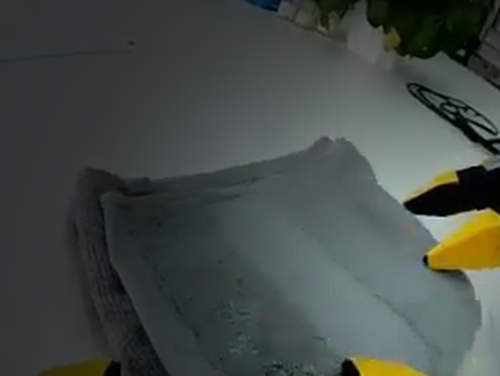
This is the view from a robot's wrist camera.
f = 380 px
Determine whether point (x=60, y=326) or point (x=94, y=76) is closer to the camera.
point (x=60, y=326)
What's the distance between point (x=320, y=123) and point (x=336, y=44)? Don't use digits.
forty-seven centimetres
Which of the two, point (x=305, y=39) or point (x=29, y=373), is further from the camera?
point (x=305, y=39)
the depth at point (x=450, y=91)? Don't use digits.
eighty-eight centimetres
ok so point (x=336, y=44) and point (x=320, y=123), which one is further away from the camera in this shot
point (x=336, y=44)
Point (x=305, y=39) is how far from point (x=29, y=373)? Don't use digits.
seventy-five centimetres
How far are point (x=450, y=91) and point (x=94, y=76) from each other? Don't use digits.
eighty-seven centimetres
